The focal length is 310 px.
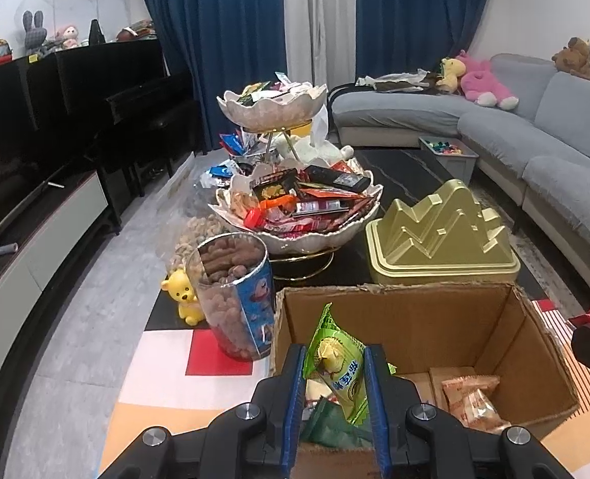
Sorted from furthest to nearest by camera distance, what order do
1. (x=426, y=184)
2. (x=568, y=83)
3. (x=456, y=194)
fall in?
1. (x=568, y=83)
2. (x=426, y=184)
3. (x=456, y=194)

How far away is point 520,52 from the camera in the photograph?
1.789 meters

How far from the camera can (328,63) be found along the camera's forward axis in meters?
2.255

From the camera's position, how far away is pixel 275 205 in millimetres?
480

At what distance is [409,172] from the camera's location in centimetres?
84.1

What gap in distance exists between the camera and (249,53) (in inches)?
84.28

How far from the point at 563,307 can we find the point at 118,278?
1.837 m

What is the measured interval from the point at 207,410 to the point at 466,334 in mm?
318

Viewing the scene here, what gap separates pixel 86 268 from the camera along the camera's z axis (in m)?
1.357

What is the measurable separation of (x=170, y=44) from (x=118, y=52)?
647mm

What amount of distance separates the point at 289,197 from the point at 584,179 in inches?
42.62

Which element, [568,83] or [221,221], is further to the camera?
[568,83]

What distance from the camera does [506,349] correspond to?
25.7 centimetres

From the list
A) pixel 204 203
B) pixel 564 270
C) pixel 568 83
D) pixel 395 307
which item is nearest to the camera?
pixel 395 307

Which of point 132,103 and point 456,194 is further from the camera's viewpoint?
point 132,103

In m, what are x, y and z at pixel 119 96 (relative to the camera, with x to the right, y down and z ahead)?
(-0.911, -0.744, 1.304)

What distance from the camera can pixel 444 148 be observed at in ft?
5.314

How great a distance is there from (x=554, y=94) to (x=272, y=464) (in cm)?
226.5

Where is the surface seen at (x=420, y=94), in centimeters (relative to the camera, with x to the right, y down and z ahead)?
(82.1, -102.8, 187.2)

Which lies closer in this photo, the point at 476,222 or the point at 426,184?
the point at 476,222

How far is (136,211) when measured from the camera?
1.792 meters

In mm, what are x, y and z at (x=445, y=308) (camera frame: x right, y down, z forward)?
(144, 65, 271)

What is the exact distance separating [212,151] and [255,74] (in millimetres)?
731
